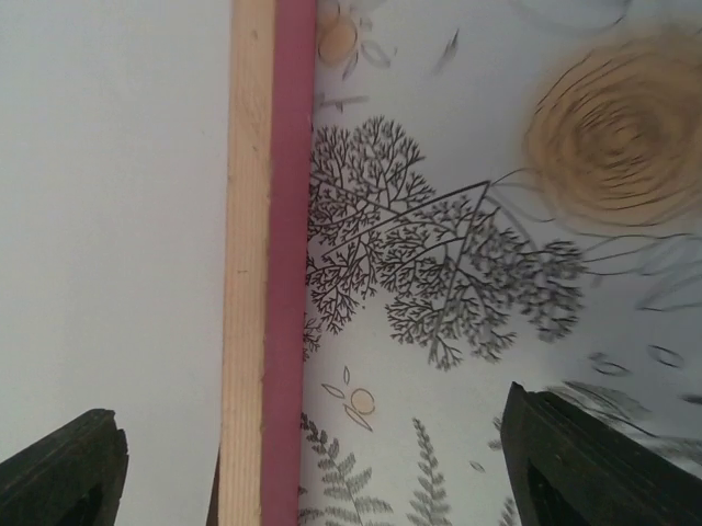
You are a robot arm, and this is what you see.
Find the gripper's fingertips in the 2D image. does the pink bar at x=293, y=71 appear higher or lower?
Higher.
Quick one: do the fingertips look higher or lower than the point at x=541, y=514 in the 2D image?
Higher.
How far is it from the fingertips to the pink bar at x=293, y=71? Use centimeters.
Roughly 9.3 cm.
